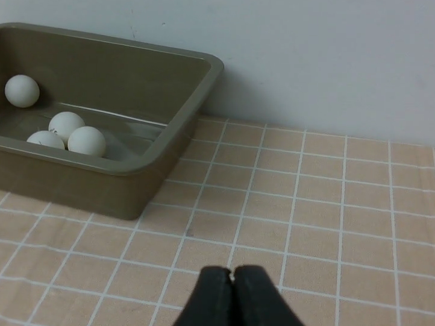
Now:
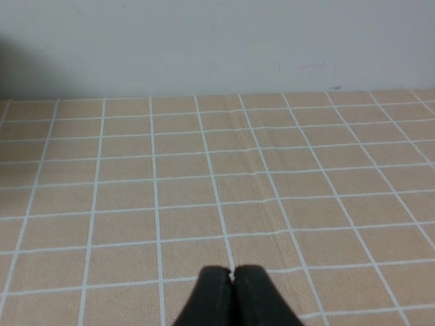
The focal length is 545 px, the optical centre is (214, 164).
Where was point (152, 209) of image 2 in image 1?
[335, 262]
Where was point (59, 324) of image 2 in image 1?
out of view
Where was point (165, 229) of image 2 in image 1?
[345, 287]
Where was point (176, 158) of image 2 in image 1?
[363, 212]
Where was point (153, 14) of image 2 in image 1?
[366, 67]
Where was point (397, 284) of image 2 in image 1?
out of view
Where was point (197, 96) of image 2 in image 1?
[391, 143]
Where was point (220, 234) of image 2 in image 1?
[393, 304]
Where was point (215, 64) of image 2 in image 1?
[416, 117]
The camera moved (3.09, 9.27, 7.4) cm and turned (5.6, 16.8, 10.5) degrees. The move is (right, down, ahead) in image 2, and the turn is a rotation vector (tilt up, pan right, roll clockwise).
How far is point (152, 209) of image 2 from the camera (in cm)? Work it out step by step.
In image 1: (335, 262)
Lens distortion: small
Without the rotation = (335, 262) rotated by (-5.6, -16.8, -10.5) degrees = (195, 306)
Shift in y = 306 - 209 = 97 px
Pixels from centre = 306 - 164 = 142 px
Depth = (focal length * move down - pixels from centre * move ahead) / shift = (545 * 9.27 - 142 * 7.4) / 97 = (5052.15 - 1050.8) / 97 = 4001.35 / 97 = 41.3 cm
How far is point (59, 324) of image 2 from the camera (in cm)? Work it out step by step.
In image 1: out of view, so can't triangulate
Estimated depth: about 32.0 cm
